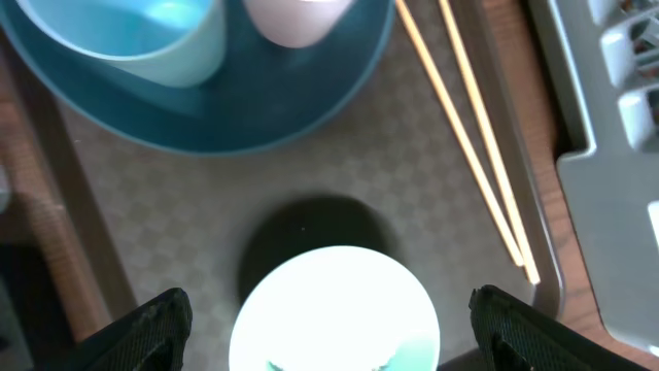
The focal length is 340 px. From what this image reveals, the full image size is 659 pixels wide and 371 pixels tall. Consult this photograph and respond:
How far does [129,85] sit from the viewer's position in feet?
0.624

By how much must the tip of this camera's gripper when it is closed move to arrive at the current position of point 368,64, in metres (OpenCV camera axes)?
(0.021, -0.101, 0.090)

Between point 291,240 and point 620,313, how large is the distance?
0.259m

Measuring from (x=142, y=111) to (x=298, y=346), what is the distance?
7.07 inches

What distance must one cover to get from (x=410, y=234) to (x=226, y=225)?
0.129 meters

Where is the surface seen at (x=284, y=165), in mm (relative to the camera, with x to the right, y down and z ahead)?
(-32, -14, 227)

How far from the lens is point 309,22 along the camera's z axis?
180mm

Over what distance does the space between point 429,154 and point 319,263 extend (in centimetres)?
11.1

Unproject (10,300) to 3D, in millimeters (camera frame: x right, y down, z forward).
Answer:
(-165, 59, 170)

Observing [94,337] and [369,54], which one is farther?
[369,54]

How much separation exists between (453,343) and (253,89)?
0.234m

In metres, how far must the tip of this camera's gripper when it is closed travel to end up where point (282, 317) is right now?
0.149

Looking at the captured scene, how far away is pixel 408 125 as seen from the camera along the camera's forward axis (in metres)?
0.241

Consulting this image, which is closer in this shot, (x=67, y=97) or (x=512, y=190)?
(x=67, y=97)

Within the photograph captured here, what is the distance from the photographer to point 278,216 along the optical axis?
22.7cm

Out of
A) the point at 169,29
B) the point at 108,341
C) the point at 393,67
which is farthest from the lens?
the point at 393,67

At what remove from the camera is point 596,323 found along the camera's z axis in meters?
0.273

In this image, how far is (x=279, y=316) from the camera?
0.229 meters

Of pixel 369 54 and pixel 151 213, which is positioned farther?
pixel 151 213

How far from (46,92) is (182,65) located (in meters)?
0.108

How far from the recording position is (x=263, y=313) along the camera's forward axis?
0.211 meters

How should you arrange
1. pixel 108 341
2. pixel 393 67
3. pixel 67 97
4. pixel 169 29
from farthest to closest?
pixel 393 67, pixel 169 29, pixel 67 97, pixel 108 341

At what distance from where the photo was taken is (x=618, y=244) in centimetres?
23.7

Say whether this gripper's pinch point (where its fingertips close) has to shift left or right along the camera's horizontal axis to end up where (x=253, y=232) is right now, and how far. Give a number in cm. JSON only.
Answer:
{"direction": "left", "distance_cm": 5.2}

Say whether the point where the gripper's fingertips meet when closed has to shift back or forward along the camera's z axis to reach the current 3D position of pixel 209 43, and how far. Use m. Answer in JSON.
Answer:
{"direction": "forward", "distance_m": 0.067}

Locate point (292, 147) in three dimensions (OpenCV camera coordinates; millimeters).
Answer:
(-27, -26, 228)

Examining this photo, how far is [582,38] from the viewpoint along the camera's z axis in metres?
0.211
